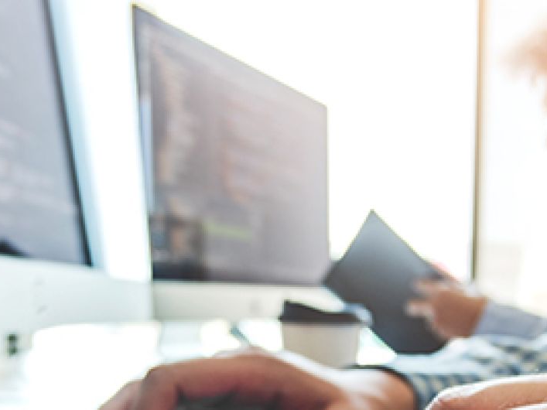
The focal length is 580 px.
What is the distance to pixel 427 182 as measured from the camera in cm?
128

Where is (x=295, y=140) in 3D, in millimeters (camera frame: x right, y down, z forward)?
(35, -105, 938)

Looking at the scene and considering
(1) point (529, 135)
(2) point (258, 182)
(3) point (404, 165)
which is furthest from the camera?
(1) point (529, 135)

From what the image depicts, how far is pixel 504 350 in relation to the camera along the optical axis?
2.03 ft

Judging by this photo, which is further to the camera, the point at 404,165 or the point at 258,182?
the point at 404,165

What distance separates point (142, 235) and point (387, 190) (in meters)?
0.46

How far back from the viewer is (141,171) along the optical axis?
2.32ft

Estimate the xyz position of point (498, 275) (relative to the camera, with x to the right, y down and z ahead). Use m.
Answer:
(0.75, 0.23, 1.91)

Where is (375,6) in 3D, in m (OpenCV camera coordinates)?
(0.19, -0.37, 1.06)

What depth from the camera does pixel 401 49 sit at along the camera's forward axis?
1.16m

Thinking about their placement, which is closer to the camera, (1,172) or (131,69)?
(1,172)

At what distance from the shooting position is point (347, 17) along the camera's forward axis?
1.00m

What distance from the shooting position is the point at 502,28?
1.85 meters

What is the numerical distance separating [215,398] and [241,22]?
0.65 meters

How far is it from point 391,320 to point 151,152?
363 millimetres

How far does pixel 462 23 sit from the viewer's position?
1628mm

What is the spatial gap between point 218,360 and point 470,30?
1.71 meters

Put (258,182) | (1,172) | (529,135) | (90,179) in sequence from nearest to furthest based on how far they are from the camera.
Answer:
(1,172), (90,179), (258,182), (529,135)

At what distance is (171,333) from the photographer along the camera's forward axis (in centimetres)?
87

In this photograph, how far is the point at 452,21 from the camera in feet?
4.90

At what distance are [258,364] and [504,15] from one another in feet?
6.09

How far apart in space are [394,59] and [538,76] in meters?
0.41

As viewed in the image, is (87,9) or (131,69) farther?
(131,69)
